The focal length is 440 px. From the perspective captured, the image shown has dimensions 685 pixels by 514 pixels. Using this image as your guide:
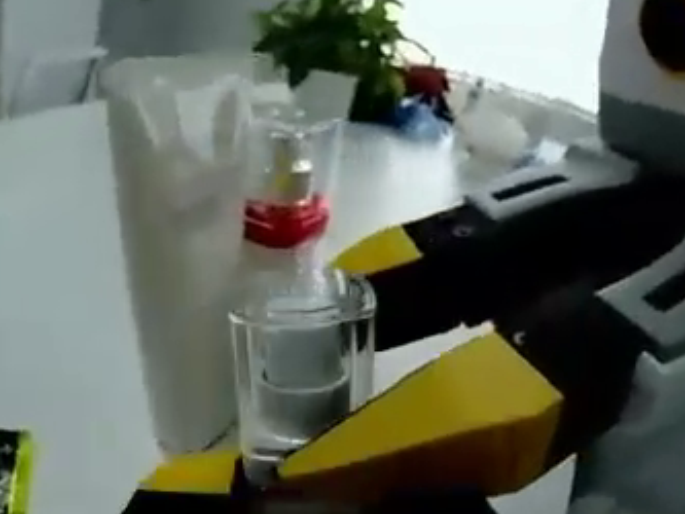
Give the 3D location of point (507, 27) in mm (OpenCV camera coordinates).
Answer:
(901, -1202, 1965)

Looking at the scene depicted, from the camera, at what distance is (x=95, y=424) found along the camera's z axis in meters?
0.20

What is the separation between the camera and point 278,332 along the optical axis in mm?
76

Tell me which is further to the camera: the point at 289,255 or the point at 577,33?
the point at 577,33

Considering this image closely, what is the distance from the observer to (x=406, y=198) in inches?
23.92

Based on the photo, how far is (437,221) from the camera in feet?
0.38

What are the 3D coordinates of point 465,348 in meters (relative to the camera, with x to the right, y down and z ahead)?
(0.022, 0.016, 0.075)

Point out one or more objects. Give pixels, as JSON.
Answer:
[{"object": "small clear-capped bottle", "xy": [299, 379]}]

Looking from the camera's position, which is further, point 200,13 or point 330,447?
point 200,13

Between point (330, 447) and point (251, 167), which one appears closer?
point (330, 447)

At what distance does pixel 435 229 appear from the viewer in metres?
0.11

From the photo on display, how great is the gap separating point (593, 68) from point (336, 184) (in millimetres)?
2022

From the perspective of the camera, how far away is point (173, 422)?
15.5 cm

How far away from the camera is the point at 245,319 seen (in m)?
0.08

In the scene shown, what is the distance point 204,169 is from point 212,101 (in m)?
0.02

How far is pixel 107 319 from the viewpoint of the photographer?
0.907 feet

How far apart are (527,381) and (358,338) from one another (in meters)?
0.03

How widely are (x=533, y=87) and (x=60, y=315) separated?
2338mm
